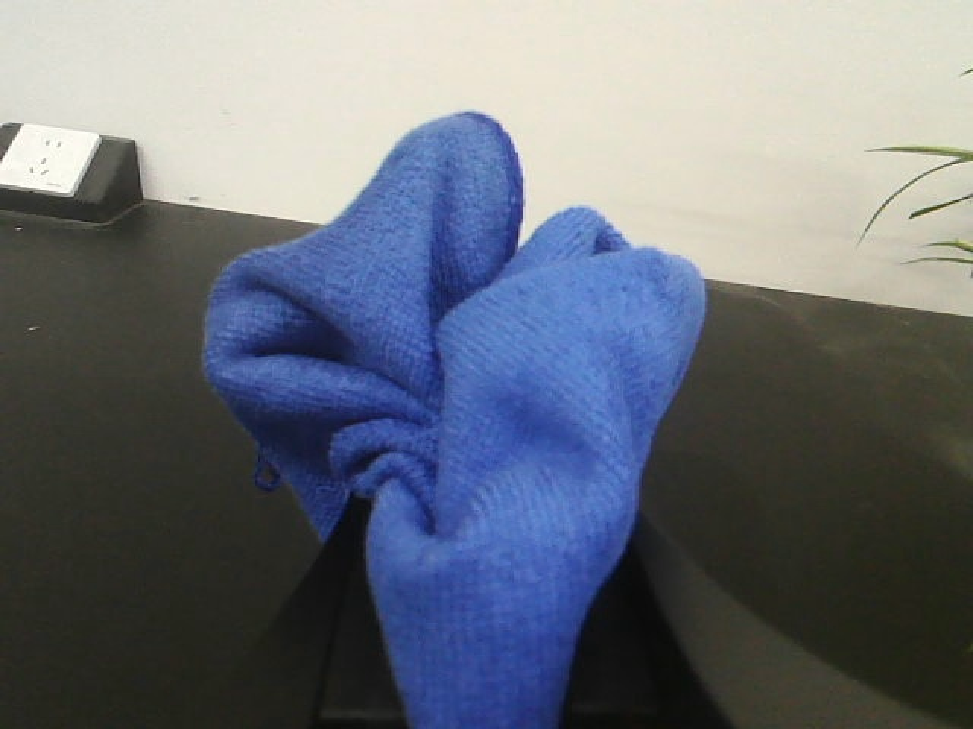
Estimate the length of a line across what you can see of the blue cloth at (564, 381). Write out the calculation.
Physical size: about 7.4 cm
Endpoints: (315, 526), (703, 301)
Size in pixels = sqrt((703 - 315)^2 + (526 - 301)^2) = 449 px
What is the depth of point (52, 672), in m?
0.35
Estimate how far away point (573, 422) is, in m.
0.09
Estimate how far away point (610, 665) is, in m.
0.09
